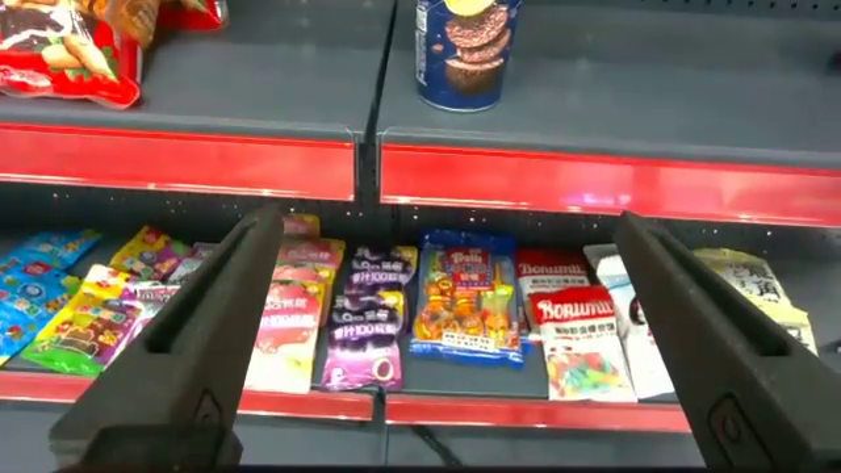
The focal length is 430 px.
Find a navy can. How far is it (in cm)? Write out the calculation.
Location: (465, 28)
Edges: (417, 55), (509, 55)
Size in pixels = 509 - 417 = 92 px
Actual size ≈ 6.4 cm
Distance from the camera = focal length · actual size / size in pixels = 430 · 6.4 / 92 = 29.9 cm
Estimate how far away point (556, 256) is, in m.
0.756
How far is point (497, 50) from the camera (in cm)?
28.7
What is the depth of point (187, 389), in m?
0.071
